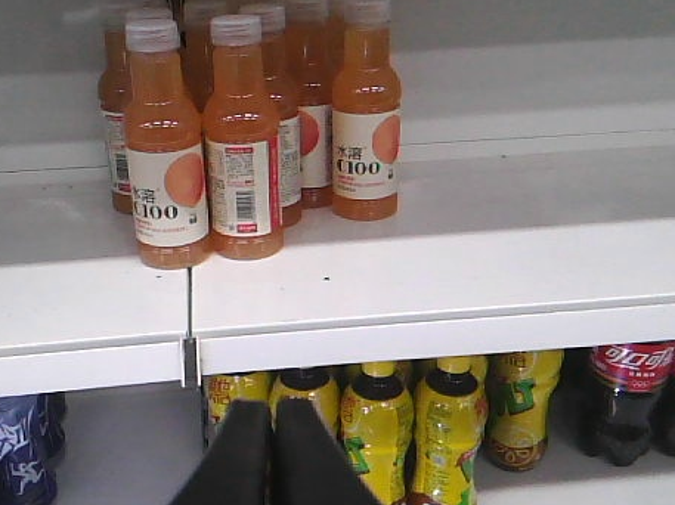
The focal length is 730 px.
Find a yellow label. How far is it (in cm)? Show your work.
Pixel: (448, 423)
Edge pixels: (416, 442), (476, 448)
Size in the image = √((476 − 416)² + (448 − 442)²) = 60 px
Real size ≈ 5.4 cm
Depth = focal length × real size / size in the image = 730 × 5.4 / 60 = 65.7 cm
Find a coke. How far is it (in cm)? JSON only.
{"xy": [625, 381], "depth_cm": 75.8}
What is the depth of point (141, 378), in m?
0.530
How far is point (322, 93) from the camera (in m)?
0.685
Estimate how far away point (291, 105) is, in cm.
64.2
